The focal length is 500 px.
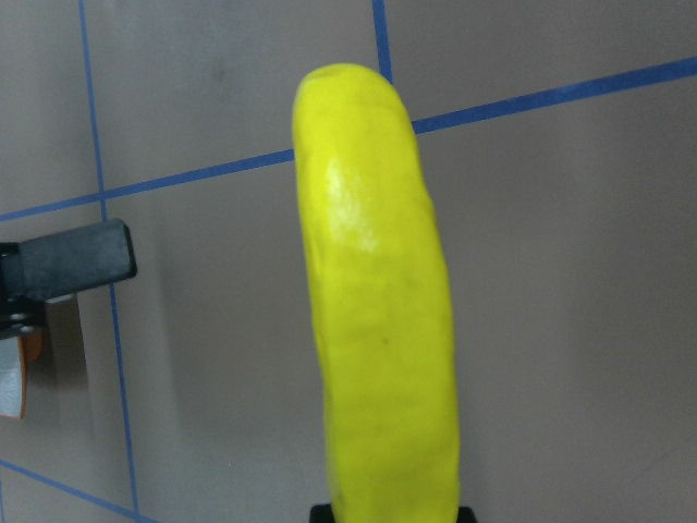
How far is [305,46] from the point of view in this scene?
0.42 meters

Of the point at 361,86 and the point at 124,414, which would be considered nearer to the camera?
the point at 361,86

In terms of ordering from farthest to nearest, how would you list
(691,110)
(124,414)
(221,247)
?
(124,414)
(221,247)
(691,110)

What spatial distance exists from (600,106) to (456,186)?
10.3 centimetres

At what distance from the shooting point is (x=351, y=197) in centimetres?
11.6

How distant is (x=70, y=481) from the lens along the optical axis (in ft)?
2.35

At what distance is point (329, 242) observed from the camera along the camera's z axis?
11.6 centimetres

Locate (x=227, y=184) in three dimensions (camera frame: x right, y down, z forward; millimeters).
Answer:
(-119, -73, 489)

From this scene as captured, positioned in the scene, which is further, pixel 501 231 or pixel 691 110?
pixel 501 231

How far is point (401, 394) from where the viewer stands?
0.12m

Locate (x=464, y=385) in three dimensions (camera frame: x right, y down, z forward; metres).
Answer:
(0.085, 0.093, 0.371)

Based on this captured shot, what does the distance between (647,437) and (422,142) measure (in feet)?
0.80

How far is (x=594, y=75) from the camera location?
0.31 meters

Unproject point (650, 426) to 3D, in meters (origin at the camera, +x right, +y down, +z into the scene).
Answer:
(0.185, 0.102, 0.306)

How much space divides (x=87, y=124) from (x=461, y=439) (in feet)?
1.82

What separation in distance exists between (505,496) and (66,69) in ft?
2.22

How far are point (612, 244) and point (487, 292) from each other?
8.6 centimetres

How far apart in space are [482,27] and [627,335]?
8.73 inches

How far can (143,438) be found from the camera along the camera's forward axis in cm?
60.5

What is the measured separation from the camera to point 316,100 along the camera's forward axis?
0.13 metres

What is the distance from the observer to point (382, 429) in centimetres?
11.6

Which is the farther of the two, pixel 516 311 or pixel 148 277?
pixel 148 277

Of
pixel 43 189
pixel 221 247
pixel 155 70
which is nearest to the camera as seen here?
pixel 221 247
